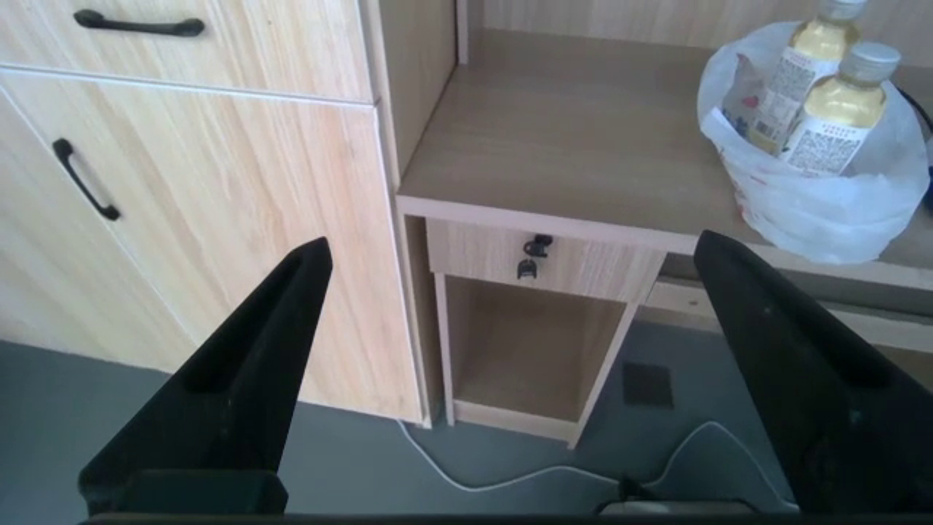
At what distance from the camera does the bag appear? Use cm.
42.9
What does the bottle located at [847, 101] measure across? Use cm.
6.0
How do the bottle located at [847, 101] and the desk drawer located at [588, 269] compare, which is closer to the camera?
bottle
